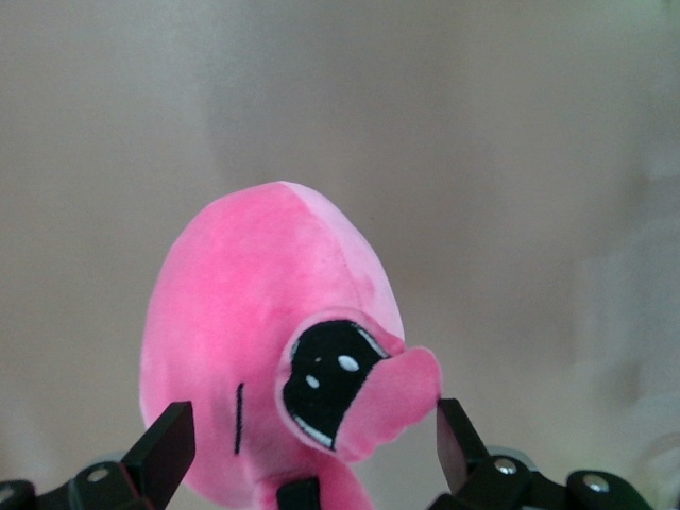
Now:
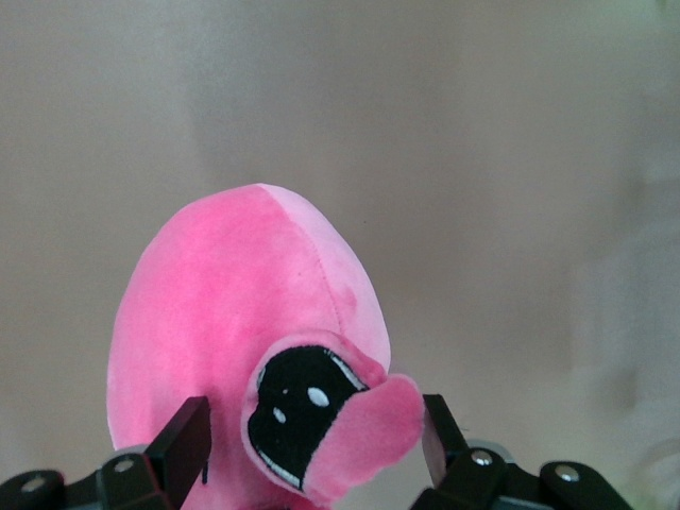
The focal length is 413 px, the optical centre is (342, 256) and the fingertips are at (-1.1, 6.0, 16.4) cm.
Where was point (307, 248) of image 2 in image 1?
[329, 237]
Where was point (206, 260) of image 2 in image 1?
[237, 249]
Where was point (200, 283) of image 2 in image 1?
[231, 269]
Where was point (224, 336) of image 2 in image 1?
[256, 316]
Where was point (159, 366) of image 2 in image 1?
[195, 345]
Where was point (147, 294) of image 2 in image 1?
[181, 281]
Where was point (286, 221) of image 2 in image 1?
[308, 214]
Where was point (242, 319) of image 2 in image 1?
[272, 300]
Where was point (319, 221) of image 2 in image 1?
[337, 214]
